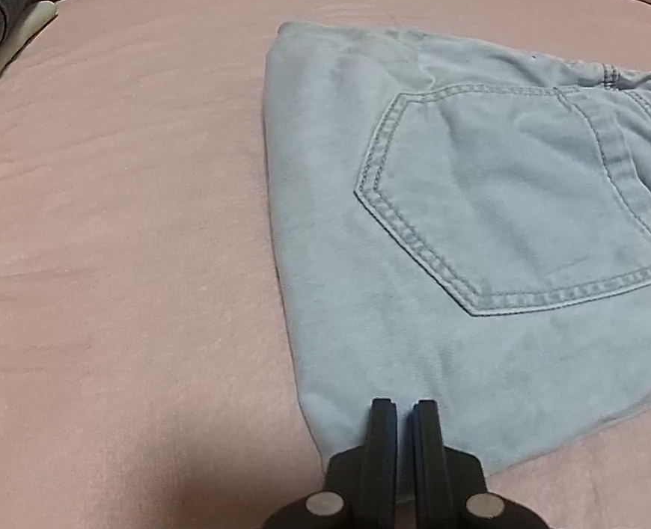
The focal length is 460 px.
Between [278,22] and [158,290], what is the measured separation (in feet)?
0.724

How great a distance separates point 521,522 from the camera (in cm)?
6.2

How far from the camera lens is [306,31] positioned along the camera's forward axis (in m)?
0.203

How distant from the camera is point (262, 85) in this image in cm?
22.7

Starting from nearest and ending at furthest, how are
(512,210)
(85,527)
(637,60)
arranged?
(85,527) < (512,210) < (637,60)

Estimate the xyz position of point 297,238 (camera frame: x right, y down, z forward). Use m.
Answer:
(-0.009, -0.008, 0.144)

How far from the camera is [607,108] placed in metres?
0.148

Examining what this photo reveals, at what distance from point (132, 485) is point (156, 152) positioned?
14.2 centimetres

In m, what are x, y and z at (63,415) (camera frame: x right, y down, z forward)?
(-0.085, 0.044, 0.123)

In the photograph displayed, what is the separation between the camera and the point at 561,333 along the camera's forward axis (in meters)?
0.116

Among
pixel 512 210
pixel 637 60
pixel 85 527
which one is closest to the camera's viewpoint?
pixel 85 527

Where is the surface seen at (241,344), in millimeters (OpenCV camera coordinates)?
(-26, 24, 137)

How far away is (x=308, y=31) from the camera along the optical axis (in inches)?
7.95

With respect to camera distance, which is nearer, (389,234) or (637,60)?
(389,234)

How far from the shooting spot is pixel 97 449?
0.116 meters

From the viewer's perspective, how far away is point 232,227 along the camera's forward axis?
0.165 m

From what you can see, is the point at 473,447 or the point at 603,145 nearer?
the point at 473,447

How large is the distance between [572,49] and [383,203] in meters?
0.257

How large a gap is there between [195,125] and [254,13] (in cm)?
14.7

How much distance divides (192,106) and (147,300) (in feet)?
0.380

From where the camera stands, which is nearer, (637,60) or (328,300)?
(328,300)

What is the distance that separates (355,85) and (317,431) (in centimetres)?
12.8

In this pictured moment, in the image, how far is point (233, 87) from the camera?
0.747 ft
